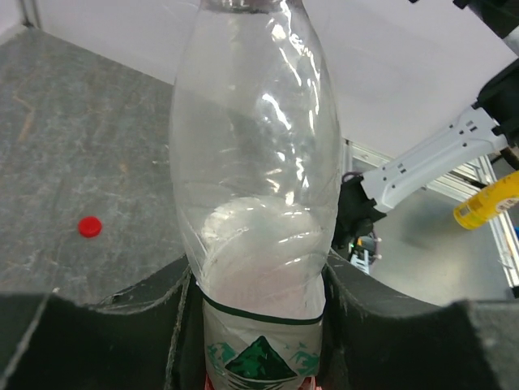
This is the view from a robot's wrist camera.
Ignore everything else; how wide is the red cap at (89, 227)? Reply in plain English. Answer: Probably around 3.3 centimeters.
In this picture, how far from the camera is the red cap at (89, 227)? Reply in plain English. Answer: The depth is 47.9 centimeters.
